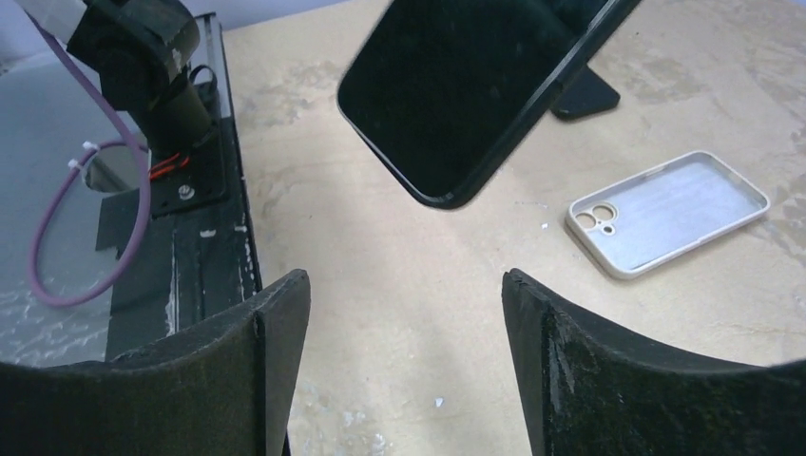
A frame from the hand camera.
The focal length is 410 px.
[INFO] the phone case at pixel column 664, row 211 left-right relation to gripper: right
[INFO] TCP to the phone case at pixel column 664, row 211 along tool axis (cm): 14.2
